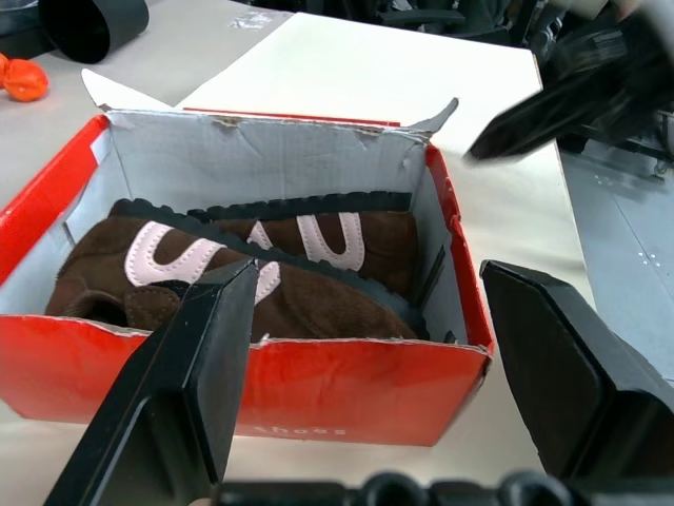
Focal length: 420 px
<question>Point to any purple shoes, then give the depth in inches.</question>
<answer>I can't find the purple shoes in this picture.</answer>
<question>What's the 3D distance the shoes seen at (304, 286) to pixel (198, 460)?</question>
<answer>Estimated: 4.8 inches.</answer>
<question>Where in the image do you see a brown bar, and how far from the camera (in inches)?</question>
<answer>I can't answer that: there isn't a brown bar in the photo.</answer>
